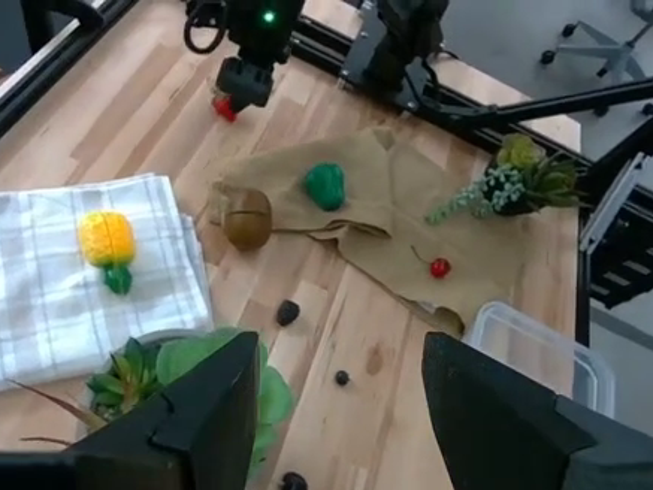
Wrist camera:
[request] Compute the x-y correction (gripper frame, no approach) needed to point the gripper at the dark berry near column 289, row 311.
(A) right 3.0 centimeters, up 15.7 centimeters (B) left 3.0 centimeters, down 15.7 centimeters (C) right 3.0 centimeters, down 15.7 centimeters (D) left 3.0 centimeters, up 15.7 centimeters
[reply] (B) left 3.0 centimeters, down 15.7 centimeters
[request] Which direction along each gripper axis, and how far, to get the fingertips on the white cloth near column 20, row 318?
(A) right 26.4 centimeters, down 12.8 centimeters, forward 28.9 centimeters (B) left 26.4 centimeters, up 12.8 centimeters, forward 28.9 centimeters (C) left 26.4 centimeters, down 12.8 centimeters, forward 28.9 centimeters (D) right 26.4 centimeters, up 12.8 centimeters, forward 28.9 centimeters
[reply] (C) left 26.4 centimeters, down 12.8 centimeters, forward 28.9 centimeters
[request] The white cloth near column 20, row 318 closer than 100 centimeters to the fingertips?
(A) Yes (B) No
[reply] (A) Yes
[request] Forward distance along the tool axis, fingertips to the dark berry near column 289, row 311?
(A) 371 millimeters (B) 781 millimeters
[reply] (A) 371 millimeters
